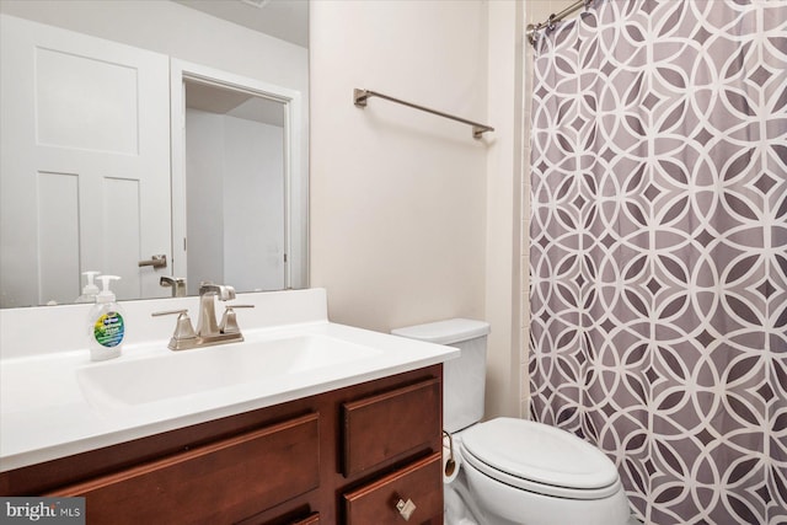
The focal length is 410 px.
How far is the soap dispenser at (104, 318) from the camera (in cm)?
81.7
